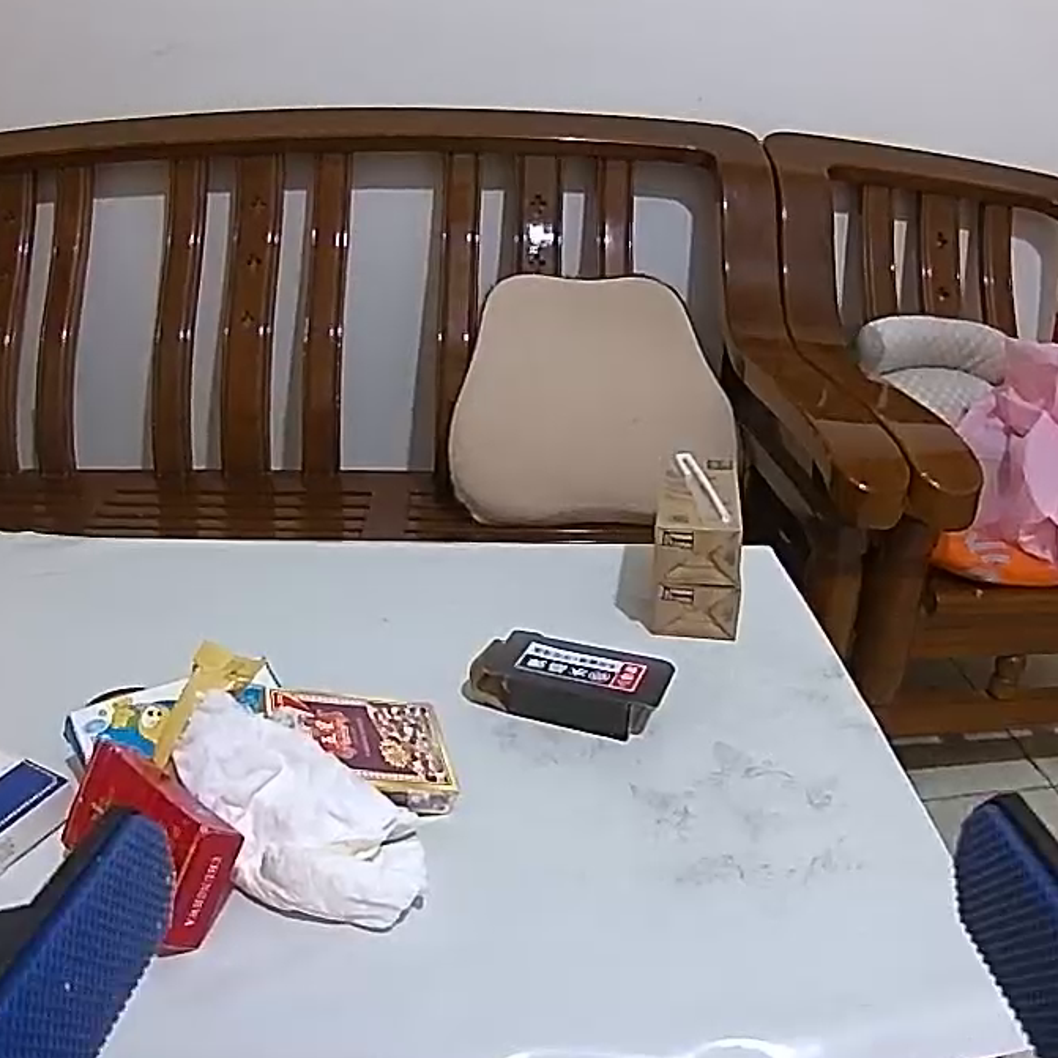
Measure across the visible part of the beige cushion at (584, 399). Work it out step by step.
Physical size ≈ 38.9 cm
Edge pixels: (458, 399), (726, 399)
Apparent size = 726 − 458 = 268 px
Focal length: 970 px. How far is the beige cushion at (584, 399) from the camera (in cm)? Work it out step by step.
Distance from the camera = focal length × physical size / apparent size = 970 × 38.9 / 268 = 140.8 cm
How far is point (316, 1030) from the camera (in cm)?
32.5
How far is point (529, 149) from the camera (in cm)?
149.1
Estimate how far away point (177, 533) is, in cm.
132.1
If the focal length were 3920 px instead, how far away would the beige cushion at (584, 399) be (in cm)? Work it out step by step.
Distance from the camera = focal length × physical size / apparent size = 3920 × 38.9 / 268 = 569.0 cm
